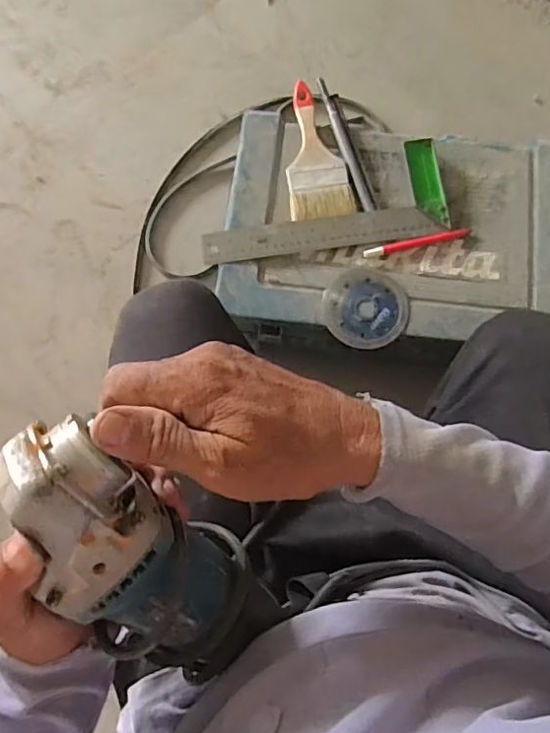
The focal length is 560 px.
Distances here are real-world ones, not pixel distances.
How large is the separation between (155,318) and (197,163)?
0.417 meters

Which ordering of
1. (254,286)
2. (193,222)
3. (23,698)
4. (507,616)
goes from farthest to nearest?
(193,222)
(254,286)
(507,616)
(23,698)

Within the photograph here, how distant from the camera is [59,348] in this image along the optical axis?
29.84 inches

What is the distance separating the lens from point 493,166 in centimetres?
70.2

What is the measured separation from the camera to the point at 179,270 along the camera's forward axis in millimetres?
798

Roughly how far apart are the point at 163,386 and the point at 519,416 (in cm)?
36.3

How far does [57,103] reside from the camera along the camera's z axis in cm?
86.0

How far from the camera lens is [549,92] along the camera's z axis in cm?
83.2

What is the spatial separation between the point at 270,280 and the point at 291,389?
1.405ft

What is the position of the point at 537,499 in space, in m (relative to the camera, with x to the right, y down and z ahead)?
(0.130, 0.066, 0.279)

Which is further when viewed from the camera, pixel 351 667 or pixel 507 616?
pixel 507 616

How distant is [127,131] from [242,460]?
2.499 feet

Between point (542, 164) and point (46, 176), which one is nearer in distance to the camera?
point (542, 164)

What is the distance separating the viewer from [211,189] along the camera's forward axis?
0.824 metres

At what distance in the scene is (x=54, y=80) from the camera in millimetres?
868

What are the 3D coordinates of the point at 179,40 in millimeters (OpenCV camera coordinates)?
(-153, -523, 882)

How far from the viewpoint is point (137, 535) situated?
257mm

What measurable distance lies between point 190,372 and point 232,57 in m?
0.779

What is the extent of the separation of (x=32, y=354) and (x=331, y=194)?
17.96 inches

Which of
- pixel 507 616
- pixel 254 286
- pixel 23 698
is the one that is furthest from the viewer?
pixel 254 286

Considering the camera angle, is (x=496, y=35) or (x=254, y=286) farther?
(x=496, y=35)

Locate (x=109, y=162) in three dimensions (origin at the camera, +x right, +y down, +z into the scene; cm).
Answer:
(-25.2, -31.2, 84.1)

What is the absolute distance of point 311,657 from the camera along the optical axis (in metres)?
0.299
